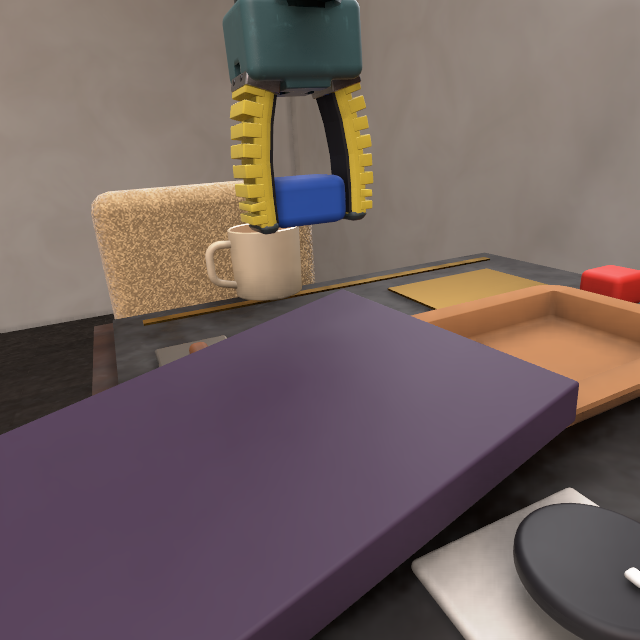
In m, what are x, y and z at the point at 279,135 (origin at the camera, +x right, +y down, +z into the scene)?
(-0.290, -1.322, 3.272)

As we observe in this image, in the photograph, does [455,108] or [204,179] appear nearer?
[455,108]

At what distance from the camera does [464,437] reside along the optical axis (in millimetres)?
227

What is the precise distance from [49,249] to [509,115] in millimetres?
2710

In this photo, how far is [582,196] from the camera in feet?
4.58

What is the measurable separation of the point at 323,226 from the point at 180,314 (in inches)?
103.78

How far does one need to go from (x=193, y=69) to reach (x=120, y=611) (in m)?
3.32

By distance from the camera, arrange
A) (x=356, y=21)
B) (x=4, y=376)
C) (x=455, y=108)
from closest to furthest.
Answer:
(x=356, y=21)
(x=455, y=108)
(x=4, y=376)

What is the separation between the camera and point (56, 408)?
6.405ft

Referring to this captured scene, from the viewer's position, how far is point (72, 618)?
0.17 metres

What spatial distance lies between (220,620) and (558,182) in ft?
5.30

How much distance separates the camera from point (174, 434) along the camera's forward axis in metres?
0.27

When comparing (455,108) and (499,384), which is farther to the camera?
(455,108)

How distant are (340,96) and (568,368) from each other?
0.945ft

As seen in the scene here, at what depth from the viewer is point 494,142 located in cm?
166.1

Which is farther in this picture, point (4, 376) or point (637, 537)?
point (4, 376)

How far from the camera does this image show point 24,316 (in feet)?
9.62

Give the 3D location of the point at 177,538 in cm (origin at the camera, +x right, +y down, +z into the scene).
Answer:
(-6.3, 9.6, 20.0)

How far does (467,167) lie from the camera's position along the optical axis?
1.81m

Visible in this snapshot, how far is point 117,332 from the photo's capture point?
55.1cm

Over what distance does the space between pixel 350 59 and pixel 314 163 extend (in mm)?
2919

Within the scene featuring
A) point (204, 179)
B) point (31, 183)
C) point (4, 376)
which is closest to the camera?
point (4, 376)

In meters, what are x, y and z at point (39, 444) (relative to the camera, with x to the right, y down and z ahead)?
(-0.172, 0.076, 0.280)
